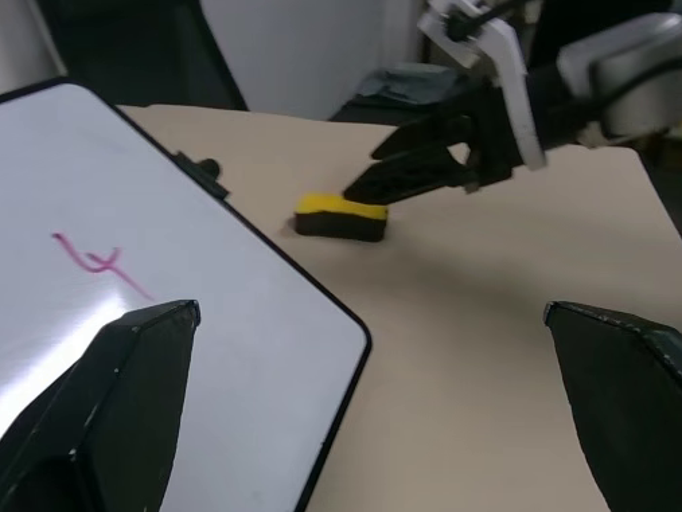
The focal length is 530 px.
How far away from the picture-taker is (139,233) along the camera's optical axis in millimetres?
214

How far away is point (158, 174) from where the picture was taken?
0.241m

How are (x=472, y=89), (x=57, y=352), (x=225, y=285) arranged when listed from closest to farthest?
(x=57, y=352) → (x=225, y=285) → (x=472, y=89)

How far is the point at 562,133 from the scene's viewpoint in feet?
0.984

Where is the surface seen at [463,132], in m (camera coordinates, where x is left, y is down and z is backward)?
(-0.072, -0.073, -0.319)

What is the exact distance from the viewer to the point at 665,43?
0.880ft

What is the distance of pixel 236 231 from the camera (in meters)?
0.250

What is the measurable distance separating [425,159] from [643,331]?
0.267 metres

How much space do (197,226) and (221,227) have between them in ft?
0.042

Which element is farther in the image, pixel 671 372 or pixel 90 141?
pixel 90 141

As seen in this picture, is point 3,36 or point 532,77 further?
point 3,36

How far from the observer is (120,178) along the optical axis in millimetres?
225

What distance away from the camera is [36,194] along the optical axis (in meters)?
0.194

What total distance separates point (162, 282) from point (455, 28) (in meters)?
0.202

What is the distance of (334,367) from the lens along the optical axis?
23.0cm

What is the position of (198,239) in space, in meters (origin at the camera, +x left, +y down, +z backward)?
(0.062, -0.007, -0.231)

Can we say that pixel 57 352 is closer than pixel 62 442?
No

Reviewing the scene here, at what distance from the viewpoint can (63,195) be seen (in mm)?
201

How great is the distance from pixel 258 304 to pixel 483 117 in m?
0.175

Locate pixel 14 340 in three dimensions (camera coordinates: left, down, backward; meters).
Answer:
(0.099, 0.026, -0.158)

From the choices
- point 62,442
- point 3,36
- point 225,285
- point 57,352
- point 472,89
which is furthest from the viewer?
point 3,36

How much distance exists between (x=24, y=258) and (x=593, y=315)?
6.77 inches
